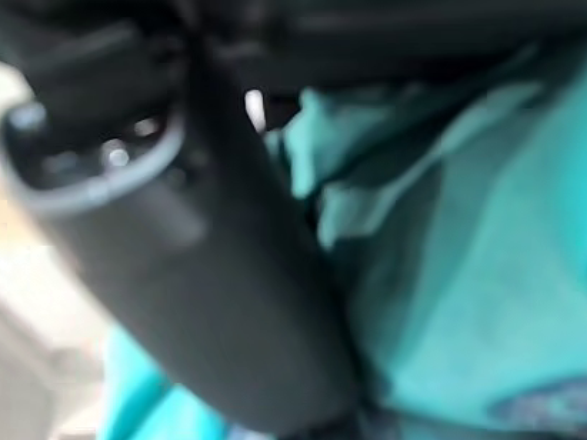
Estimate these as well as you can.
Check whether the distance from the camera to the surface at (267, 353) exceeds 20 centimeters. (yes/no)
no

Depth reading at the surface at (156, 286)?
6.8 centimeters

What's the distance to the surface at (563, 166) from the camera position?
6.5 centimeters

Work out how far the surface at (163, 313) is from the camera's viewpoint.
7.2 centimeters

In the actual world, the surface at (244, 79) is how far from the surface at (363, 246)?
3.8 centimeters

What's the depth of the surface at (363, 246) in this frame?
8.4 centimeters

